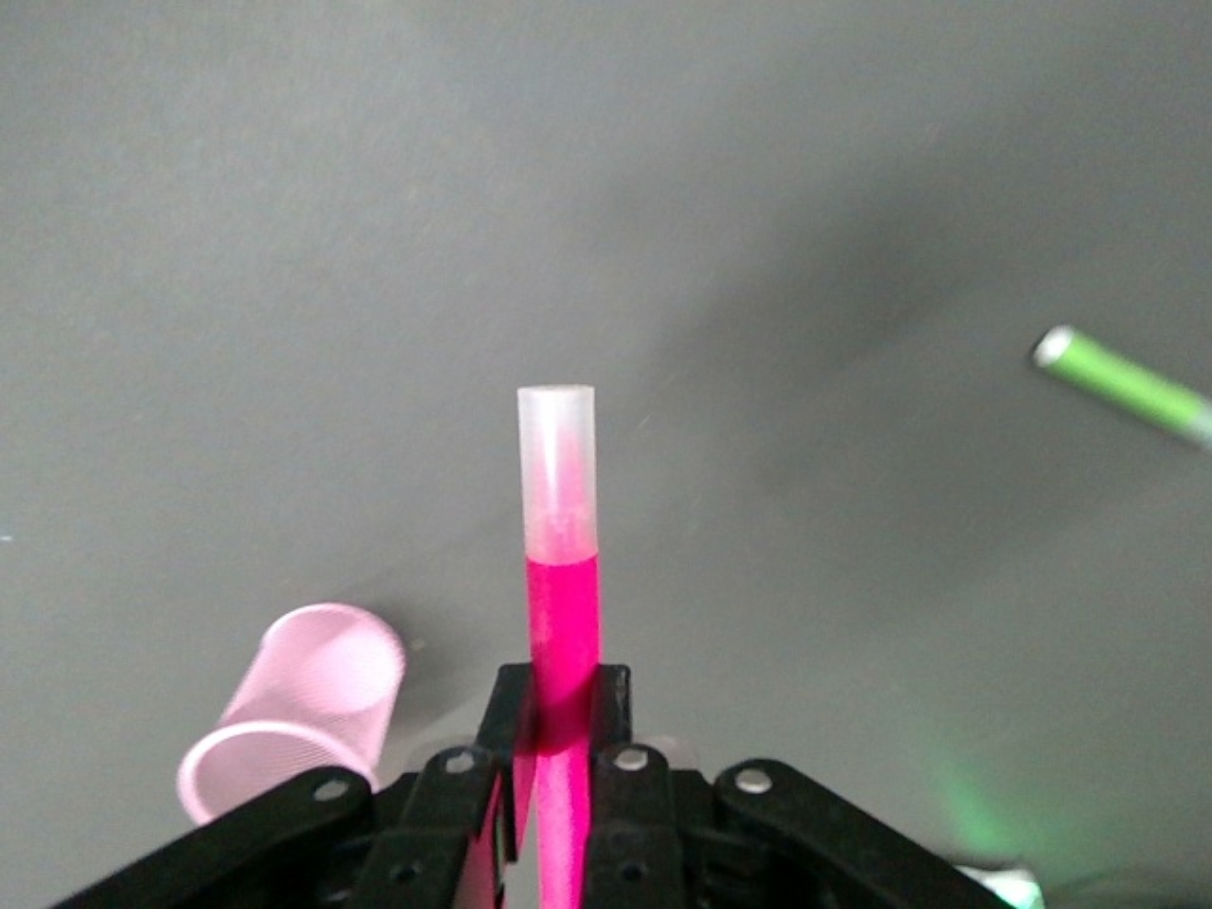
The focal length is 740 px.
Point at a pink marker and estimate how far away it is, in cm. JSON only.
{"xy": [559, 569], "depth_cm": 14.1}
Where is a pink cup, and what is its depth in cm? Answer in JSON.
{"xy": [302, 711], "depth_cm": 35.0}
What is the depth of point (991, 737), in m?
0.50
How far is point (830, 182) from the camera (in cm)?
34.0
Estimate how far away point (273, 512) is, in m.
0.40
